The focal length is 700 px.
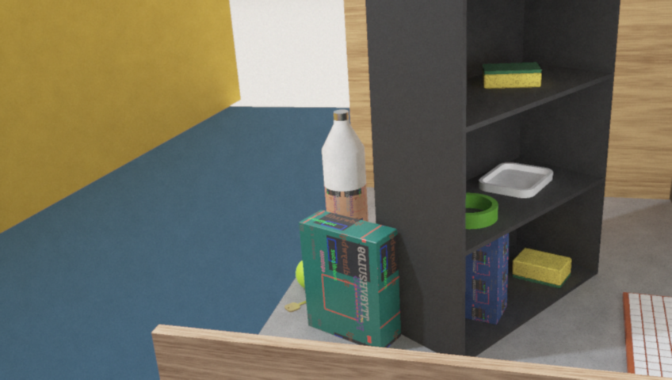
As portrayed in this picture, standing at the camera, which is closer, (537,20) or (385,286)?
(385,286)

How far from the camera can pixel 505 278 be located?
1.233 meters

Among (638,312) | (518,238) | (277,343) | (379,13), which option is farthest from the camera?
(518,238)

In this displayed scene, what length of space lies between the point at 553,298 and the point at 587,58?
436 mm

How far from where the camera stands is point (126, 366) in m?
2.726

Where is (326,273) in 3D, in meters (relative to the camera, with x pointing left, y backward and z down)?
(0.017, -1.188, 0.141)

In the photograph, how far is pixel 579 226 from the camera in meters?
1.362

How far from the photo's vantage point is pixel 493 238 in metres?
1.097

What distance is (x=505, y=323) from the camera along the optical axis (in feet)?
3.990

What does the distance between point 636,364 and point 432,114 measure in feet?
1.631

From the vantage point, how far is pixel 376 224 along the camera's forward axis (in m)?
1.158

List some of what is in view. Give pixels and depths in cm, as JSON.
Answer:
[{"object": "box", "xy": [351, 278], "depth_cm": 115.4}, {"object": "tray", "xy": [516, 180], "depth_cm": 130.1}, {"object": "sponge", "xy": [541, 267], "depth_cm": 131.8}]

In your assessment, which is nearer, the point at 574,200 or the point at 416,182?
the point at 416,182

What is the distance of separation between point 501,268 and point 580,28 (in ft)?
1.470

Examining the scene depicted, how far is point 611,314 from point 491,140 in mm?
381

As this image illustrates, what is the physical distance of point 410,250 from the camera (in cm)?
113.5

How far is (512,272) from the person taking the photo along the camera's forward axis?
1.379 metres

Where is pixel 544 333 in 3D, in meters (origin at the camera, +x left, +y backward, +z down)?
(-0.353, -1.194, 0.244)
